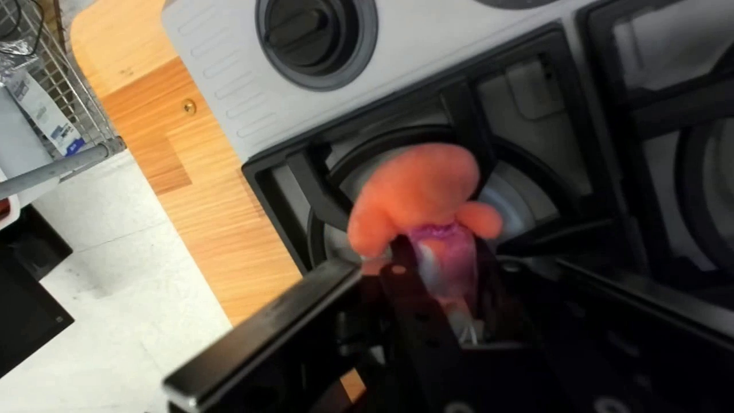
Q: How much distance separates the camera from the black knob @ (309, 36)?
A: About 155 millimetres
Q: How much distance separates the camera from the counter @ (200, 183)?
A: About 235 millimetres
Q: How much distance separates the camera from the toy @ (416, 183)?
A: About 140 millimetres
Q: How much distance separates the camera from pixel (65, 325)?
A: About 1198 millimetres
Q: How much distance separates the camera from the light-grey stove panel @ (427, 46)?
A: About 151 millimetres
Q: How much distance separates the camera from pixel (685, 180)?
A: About 130 millimetres
